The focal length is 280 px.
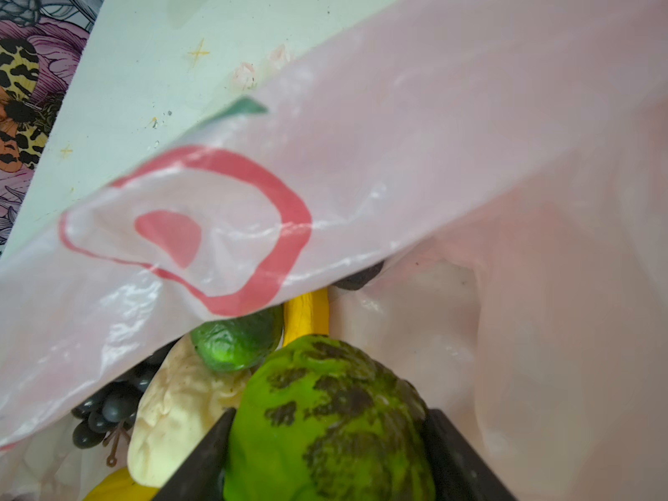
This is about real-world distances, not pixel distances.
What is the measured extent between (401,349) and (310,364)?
0.324 feet

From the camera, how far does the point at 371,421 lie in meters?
0.073

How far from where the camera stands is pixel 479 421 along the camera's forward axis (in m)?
0.148

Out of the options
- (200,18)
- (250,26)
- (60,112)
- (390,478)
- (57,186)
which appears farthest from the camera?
(60,112)

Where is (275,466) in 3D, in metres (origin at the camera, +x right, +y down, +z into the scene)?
(-0.014, 0.050, 0.067)

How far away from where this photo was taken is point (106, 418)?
177 millimetres

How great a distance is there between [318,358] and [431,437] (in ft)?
0.133

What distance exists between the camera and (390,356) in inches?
6.66

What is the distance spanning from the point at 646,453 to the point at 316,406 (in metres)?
0.164

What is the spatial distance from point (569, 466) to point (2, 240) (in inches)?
24.87

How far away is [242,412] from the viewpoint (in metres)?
0.081

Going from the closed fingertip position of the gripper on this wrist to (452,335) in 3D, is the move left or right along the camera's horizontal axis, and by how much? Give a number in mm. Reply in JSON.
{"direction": "right", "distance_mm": 70}

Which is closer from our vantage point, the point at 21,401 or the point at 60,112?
the point at 21,401

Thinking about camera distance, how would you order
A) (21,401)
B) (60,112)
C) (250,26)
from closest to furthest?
1. (21,401)
2. (250,26)
3. (60,112)

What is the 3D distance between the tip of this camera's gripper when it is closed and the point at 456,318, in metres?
0.103

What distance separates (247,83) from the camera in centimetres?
25.8

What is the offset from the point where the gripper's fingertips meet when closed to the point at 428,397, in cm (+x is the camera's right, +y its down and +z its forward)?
(5.6, 2.4, 6.6)

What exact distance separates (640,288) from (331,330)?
164 millimetres

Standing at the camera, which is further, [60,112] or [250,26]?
[60,112]

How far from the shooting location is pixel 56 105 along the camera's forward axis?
0.407 meters

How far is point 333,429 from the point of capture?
7.0 cm

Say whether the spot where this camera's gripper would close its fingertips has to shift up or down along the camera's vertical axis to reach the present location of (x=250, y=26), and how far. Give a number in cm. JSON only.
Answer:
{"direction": "up", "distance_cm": 24.9}

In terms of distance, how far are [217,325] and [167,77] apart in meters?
0.281

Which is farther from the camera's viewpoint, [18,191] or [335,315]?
[18,191]

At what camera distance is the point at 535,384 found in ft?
0.470

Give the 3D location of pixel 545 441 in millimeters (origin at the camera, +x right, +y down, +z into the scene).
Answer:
(107, 90, 137)

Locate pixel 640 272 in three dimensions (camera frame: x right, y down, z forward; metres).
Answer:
(0.153, 0.010, 0.140)
